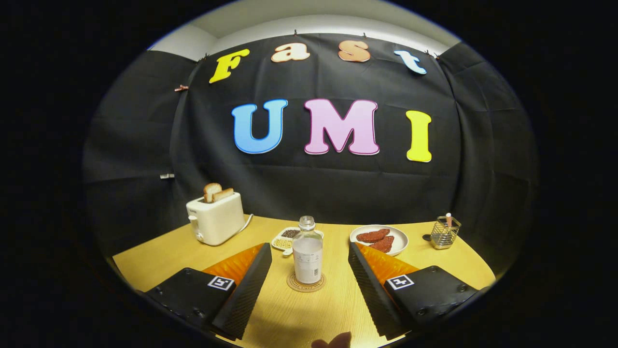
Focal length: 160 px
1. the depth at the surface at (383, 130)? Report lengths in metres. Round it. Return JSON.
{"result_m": 0.64}
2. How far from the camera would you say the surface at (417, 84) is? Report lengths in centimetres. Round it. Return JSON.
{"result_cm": 57}
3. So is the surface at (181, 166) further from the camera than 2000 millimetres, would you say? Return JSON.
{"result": false}
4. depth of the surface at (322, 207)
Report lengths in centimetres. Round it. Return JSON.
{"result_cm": 74}
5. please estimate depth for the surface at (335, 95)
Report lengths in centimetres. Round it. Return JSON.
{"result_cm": 65}
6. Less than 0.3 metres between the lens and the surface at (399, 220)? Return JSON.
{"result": false}
